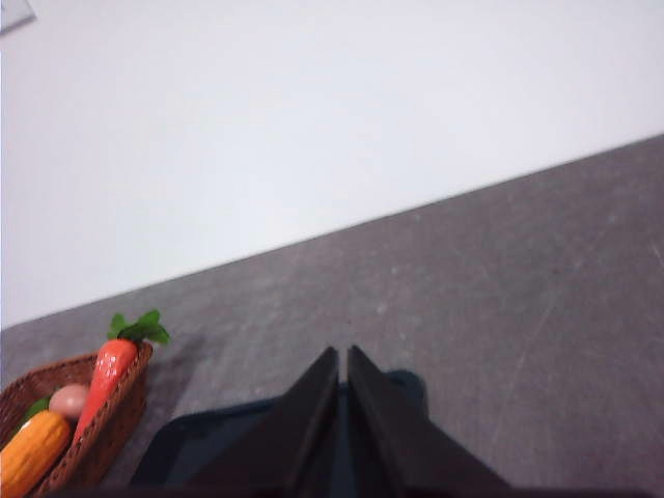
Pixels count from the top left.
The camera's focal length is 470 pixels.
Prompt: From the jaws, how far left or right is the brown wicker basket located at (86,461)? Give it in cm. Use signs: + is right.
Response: -22

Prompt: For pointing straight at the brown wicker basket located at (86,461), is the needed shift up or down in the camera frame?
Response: down

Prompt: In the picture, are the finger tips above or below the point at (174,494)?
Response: above

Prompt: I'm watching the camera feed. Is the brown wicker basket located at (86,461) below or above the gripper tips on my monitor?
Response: below

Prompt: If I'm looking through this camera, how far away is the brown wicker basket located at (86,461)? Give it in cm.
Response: 41

